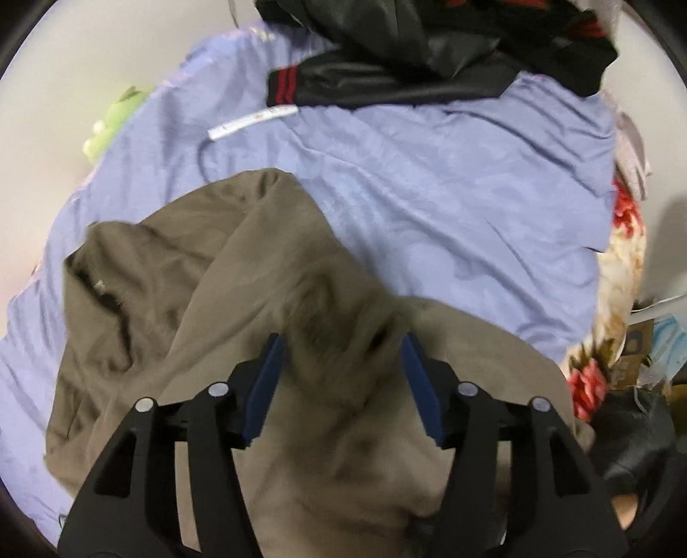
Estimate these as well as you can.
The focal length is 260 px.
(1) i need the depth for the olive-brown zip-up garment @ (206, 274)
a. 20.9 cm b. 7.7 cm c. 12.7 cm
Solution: a. 20.9 cm
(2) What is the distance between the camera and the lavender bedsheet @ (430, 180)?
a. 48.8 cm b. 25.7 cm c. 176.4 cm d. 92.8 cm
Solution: b. 25.7 cm
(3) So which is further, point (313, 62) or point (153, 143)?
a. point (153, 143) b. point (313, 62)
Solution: b. point (313, 62)
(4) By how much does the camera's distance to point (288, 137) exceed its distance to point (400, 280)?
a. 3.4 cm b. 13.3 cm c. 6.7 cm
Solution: c. 6.7 cm
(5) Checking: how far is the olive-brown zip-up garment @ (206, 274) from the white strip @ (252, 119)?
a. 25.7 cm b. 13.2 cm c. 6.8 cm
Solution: a. 25.7 cm
